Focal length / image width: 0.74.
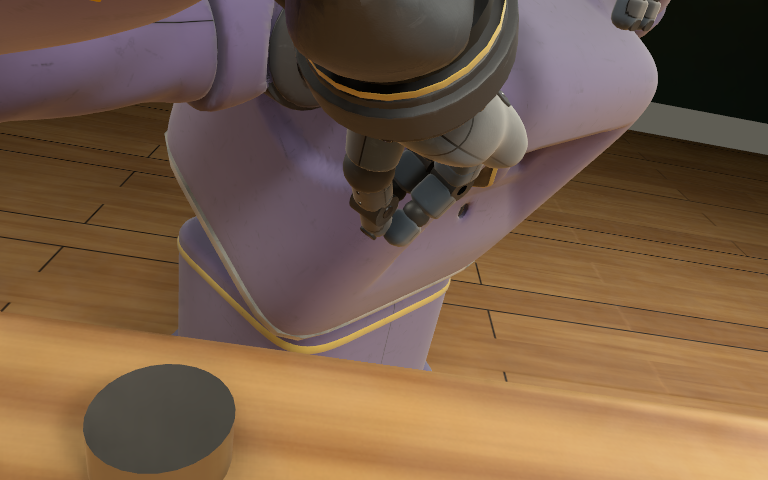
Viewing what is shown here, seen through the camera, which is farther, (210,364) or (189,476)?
(210,364)

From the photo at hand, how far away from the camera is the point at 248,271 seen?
0.665 meters

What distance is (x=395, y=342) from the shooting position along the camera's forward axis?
0.875 metres

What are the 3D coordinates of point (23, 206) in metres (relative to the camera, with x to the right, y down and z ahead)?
(-1.068, -0.099, 1.709)

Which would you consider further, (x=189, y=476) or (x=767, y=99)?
(x=767, y=99)

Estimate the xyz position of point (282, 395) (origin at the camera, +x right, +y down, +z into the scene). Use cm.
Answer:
(-4.8, 7.3, 27.0)

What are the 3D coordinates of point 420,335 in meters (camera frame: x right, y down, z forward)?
(0.059, 0.153, 0.926)

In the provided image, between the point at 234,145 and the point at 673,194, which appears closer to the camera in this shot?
the point at 234,145

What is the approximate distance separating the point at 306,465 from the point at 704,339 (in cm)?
183.4

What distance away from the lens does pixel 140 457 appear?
0.202m

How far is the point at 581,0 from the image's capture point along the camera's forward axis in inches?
23.98

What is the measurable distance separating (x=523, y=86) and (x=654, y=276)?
1.832 m

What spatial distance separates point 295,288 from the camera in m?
0.613

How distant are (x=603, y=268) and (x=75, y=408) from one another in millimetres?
2009

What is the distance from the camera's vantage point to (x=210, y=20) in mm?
352

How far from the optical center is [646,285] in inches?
78.17

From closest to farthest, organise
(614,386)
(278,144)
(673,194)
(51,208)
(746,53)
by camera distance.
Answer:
1. (278,144)
2. (614,386)
3. (51,208)
4. (673,194)
5. (746,53)

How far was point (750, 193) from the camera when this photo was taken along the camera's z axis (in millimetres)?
3078

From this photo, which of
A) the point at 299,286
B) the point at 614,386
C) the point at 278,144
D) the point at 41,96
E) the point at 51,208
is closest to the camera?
the point at 41,96

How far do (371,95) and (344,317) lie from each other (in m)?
0.549

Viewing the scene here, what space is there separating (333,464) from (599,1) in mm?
583

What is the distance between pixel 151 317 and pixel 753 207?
2863mm

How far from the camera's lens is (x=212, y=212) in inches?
27.20
